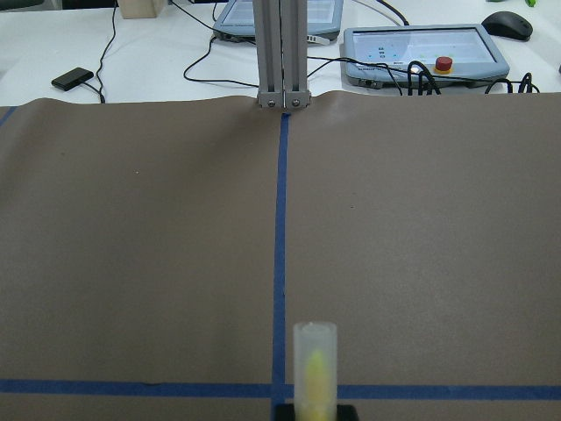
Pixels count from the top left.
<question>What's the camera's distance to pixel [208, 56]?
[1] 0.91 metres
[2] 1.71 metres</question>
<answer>[1]</answer>
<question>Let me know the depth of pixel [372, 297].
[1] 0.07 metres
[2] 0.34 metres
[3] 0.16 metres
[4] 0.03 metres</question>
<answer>[2]</answer>
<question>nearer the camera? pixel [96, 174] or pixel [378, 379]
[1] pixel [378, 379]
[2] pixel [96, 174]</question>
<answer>[1]</answer>
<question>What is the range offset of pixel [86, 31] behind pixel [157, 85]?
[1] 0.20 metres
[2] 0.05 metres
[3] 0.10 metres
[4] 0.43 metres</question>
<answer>[1]</answer>
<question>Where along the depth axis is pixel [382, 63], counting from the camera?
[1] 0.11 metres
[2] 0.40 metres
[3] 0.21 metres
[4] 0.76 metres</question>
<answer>[4]</answer>
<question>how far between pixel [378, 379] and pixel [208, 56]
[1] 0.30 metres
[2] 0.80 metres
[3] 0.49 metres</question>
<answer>[2]</answer>
